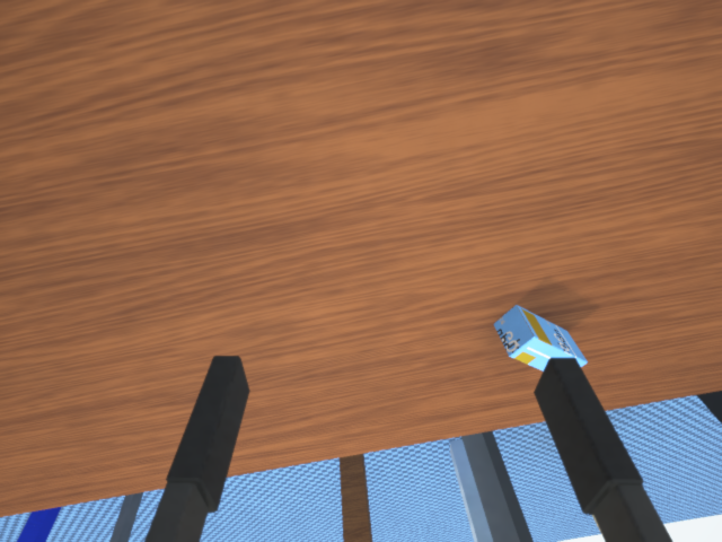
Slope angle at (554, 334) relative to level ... 90°
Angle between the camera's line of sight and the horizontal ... 50°
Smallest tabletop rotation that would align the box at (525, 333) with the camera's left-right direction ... 34°
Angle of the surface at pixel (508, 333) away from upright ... 0°
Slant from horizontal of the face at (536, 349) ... 0°
